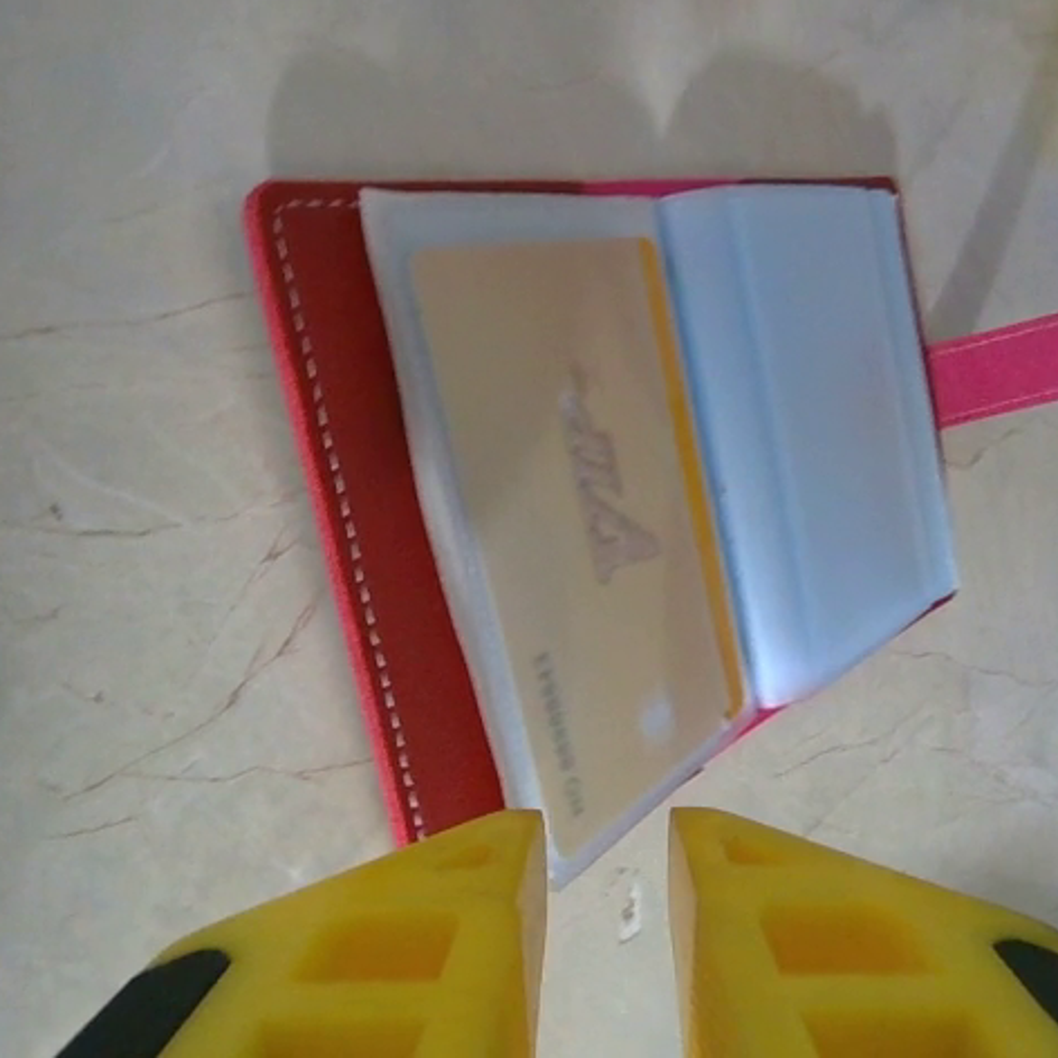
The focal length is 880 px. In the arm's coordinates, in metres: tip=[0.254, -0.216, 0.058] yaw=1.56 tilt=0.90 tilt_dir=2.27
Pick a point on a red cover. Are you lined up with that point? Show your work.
Red cover: at (305, 227)
Going straight down, the gripper lands at: (426, 801)
Error right in the picture ≈ -0.019 m
Error up in the picture ≈ 0.074 m
Picture right, in the arm's axes = (cos(yaw), sin(yaw)) = (cos(1.56), sin(1.56)) = (0.011, 1.000)
Picture up, in the arm's axes = (-sin(yaw), cos(yaw)) = (-1.000, 0.011)
Move = error right × picture right + error up × picture up = -0.019 × (0.011, 1.000) + 0.074 × (-1.000, 0.011) = (-0.074, -0.018) m
Target = tip + move = (0.254, -0.216) + (-0.074, -0.018) = (0.180, -0.234) m
Length of the move = √((-0.074)² + (-0.018)²) = 0.076 m
Lined up (within 0.02 m)? 0.076 ≥ 0.02, so no
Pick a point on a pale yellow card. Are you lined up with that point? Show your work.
Pale yellow card: at (550, 339)
Going straight down, the gripper lands at: (426, 801)
Error right in the picture ≈ 0.016 m
Error up in the picture ≈ 0.065 m
Picture right, in the arm's axes = (cos(yaw), sin(yaw)) = (cos(1.56), sin(1.56)) = (0.011, 1.000)
Picture up, in the arm's axes = (-sin(yaw), cos(yaw)) = (-1.000, 0.011)
Move = error right × picture right + error up × picture up = 0.016 × (0.011, 1.000) + 0.065 × (-1.000, 0.011) = (-0.065, 0.017) m
Target = tip + move = (0.254, -0.216) + (-0.065, 0.017) = (0.189, -0.199) m
Length of the move = √((-0.065)² + 0.017²) = 0.067 m
Lined up (within 0.02 m)? 0.067 ≥ 0.02, so no
